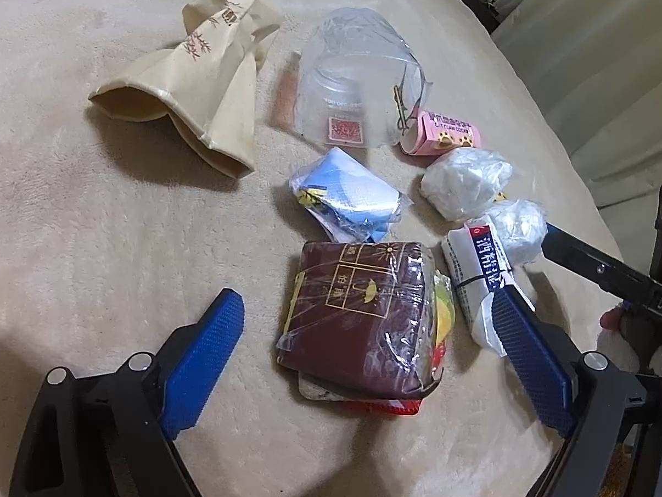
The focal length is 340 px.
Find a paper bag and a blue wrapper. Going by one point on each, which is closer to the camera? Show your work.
Paper bag: pixel (193, 82), depth: about 9.6 cm
Blue wrapper: pixel (347, 193), depth: about 15.1 cm
Depths: 9.6 < 15.1
Closer: paper bag
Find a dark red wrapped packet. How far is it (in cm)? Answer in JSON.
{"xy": [363, 314], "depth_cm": 10.9}
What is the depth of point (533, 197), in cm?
40.1
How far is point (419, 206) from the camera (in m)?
0.228
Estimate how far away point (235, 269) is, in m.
0.120
